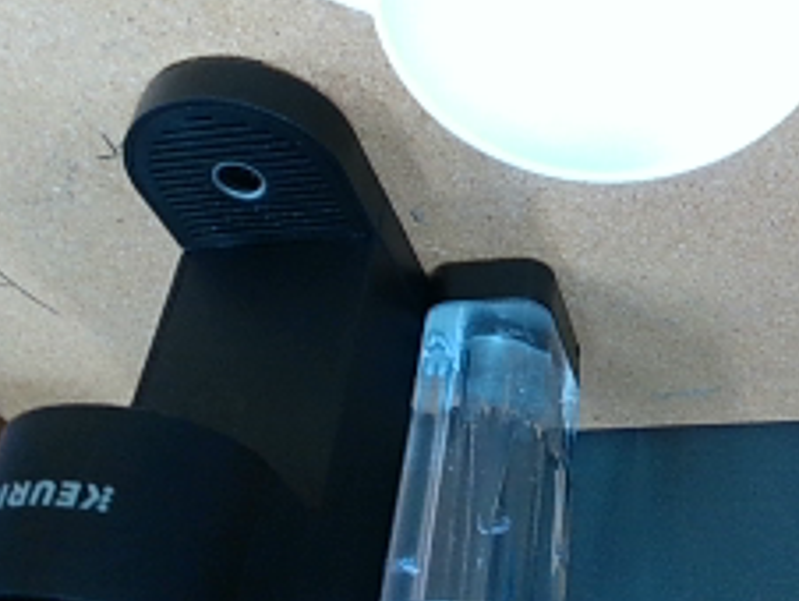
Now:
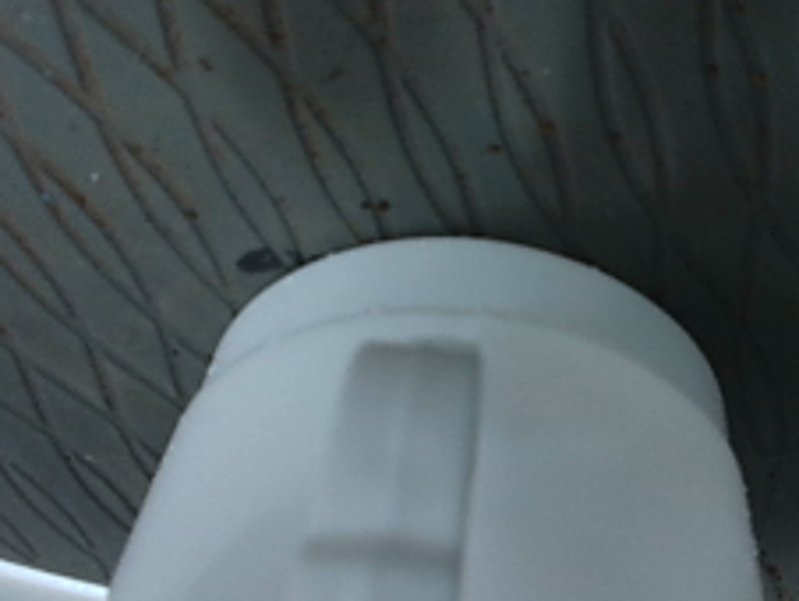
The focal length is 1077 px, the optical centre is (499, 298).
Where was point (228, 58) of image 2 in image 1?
out of view
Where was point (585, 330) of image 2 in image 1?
out of view
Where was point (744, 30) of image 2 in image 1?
out of view
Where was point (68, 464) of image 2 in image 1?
out of view
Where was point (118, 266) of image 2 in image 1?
out of view
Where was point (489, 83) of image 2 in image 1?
out of view
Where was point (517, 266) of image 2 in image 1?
out of view
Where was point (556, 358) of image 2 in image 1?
out of view
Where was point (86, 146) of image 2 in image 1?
out of view
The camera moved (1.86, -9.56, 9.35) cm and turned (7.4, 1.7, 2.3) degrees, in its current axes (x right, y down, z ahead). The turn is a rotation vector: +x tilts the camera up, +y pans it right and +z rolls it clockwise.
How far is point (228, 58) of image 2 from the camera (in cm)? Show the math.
Same point in image 1: out of view, so can't triangulate
Depth by eye ≈ 10.0 cm
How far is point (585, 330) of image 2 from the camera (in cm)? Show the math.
Same point in image 1: out of view, so can't triangulate
Depth by eye ≈ 10.9 cm
